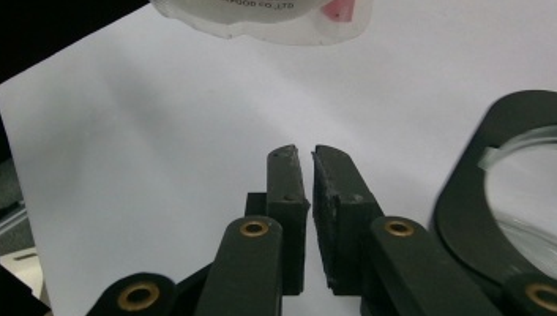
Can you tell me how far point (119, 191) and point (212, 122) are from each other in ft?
0.27

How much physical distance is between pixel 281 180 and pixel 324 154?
22mm

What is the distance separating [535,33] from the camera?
242 millimetres

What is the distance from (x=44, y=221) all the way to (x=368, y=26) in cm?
28.8

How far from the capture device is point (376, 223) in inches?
2.89

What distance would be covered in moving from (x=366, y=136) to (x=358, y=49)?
87 millimetres

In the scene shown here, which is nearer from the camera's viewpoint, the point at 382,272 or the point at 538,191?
the point at 382,272

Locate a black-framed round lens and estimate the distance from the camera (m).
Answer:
(553, 206), 0.173 m

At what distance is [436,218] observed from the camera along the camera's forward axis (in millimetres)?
97

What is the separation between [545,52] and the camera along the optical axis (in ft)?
0.76

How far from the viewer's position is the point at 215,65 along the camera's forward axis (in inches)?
11.69

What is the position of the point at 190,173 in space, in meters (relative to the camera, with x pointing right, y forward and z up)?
(-0.061, 0.236, -0.010)

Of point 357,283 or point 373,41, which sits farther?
point 373,41

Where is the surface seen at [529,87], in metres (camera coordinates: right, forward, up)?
(0.160, 0.217, 0.045)

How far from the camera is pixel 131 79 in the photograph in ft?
1.01

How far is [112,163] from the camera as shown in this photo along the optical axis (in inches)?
10.09

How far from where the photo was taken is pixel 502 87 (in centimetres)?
22.2
